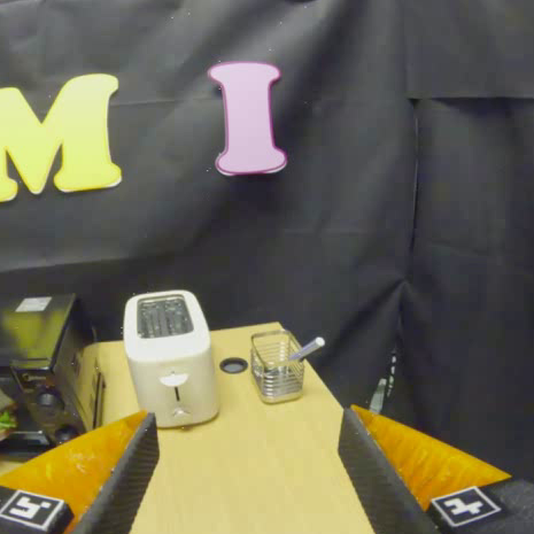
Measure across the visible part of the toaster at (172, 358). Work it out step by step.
Physical size ≈ 11.7 cm
Endpoints: (129, 366), (213, 352)
Size in pixels = √((213 - 129)² + (366 - 352)²) = 85 px
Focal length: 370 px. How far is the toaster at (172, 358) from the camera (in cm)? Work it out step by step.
Depth = focal length × physical size / size in pixels = 370 × 11.7 / 85 = 50.9 cm
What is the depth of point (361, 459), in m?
0.106
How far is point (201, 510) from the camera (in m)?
0.365
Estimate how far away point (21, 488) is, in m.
0.075
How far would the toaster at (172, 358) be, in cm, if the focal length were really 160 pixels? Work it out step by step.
Depth = focal length × physical size / size in pixels = 160 × 11.7 / 85 = 22.0 cm
